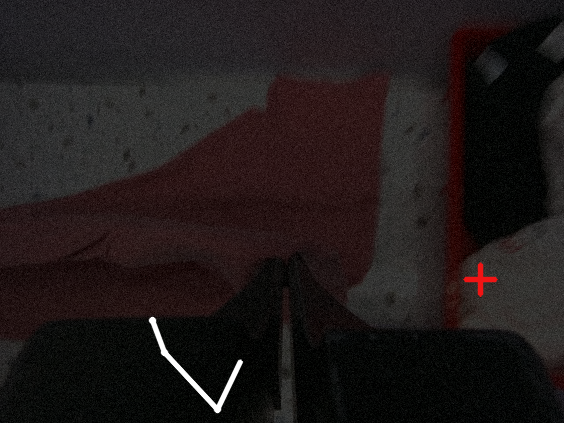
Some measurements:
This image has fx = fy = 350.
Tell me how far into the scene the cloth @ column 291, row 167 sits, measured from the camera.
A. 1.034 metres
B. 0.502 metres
B. 0.502 metres

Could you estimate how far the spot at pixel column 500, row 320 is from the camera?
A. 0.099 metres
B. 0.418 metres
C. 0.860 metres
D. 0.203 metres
B. 0.418 metres

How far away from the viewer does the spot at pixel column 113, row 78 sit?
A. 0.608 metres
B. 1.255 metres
A. 0.608 metres

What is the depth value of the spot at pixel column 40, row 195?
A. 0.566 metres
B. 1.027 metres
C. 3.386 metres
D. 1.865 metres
A. 0.566 metres

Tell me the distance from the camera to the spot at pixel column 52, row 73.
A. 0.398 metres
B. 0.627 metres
B. 0.627 metres

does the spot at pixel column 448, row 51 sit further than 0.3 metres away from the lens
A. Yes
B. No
A. Yes

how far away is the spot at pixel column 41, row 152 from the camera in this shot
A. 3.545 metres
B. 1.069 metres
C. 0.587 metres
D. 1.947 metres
C. 0.587 metres

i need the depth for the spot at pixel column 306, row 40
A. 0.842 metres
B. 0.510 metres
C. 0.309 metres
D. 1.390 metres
B. 0.510 metres

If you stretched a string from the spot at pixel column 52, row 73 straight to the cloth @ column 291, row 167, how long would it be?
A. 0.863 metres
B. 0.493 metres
B. 0.493 metres

